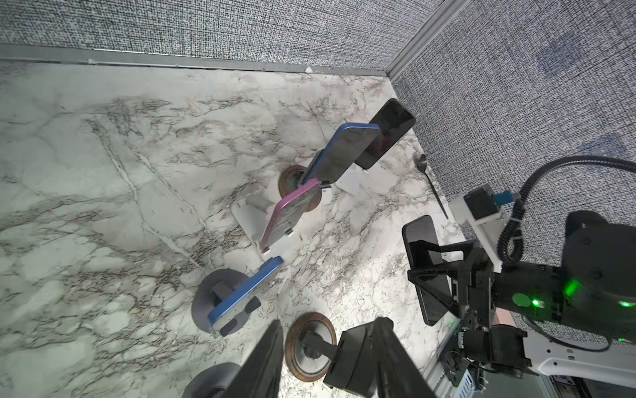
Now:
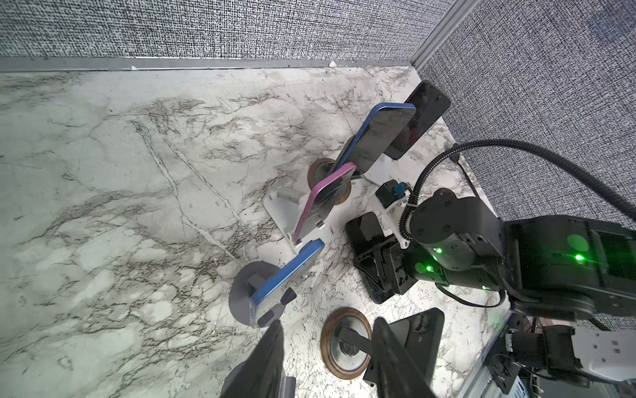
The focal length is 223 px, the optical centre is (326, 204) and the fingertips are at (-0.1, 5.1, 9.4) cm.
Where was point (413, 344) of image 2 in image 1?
[367, 350]
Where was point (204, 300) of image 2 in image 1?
[165, 309]
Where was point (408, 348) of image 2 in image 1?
[361, 354]
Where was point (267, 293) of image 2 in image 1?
[232, 303]
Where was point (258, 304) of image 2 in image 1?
[223, 313]
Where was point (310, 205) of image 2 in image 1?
[276, 217]
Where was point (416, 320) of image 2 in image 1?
[370, 327]
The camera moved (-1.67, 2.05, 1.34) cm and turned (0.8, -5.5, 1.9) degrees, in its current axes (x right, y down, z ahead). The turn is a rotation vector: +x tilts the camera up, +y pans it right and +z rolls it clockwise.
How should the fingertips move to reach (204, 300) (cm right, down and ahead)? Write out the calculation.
In image 1: (165, 309)
Lens distortion: small
With the camera's turn undone = (165, 309) rotated by (-0.8, 5.5, -1.9) degrees = (198, 311)
Disparity in y = 311 - 300 = 11 px
Pixels from centre = 311 - 204 = 107 px
Depth = (focal length × move down - pixels from centre × move ahead) / disparity = (223 × 2.05 - 107 × 1.34) / 11 = (457.15 - 143.38) / 11 = 313.77 / 11 = 28.5 cm
Right of the camera ≈ -15.7 cm
Down from the camera ≈ 11.5 cm
Offset = (right, down, depth) - fingertips = (-15.7, 11.5, 28.5) - (-0.1, 5.1, 9.4) = (-15.6, 6.4, 19.1) cm
If I closed now, would that point be between the fingertips? no
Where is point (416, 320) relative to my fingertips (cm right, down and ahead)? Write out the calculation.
In image 1: (370, 327)
Lens distortion: small
With the camera's turn undone = (370, 327) rotated by (-0.8, 5.5, -1.9) degrees = (397, 332)
Disparity in x = 397 - 416 = -19 px
Pixels from centre = 397 - 326 = 71 px
Depth = (focal length × move right - pixels from centre × move ahead) / disparity = (223 × (-1.67) - 71 × 1.34) / (-19) = (-372.41 - 95.14) / (-19) = -467.55 / (-19) = 24.6 cm
Right of the camera ≈ 9.8 cm
Down from the camera ≈ 12.0 cm
Offset = (right, down, depth) - fingertips = (9.8, 12.0, 24.6) - (-0.1, 5.1, 9.4) = (9.9, 6.9, 15.2) cm
If I closed now, would that point be between the fingertips? no
